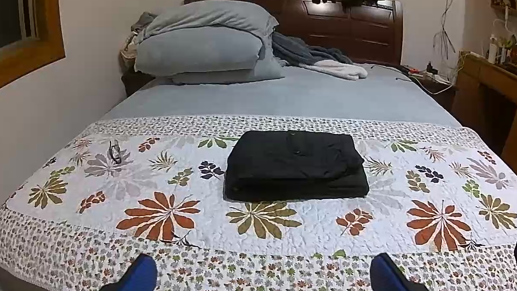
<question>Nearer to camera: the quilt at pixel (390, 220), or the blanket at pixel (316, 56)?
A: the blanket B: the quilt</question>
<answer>B</answer>
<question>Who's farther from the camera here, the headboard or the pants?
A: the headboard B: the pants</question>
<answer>A</answer>
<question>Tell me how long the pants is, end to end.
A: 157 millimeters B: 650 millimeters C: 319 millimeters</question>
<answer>C</answer>
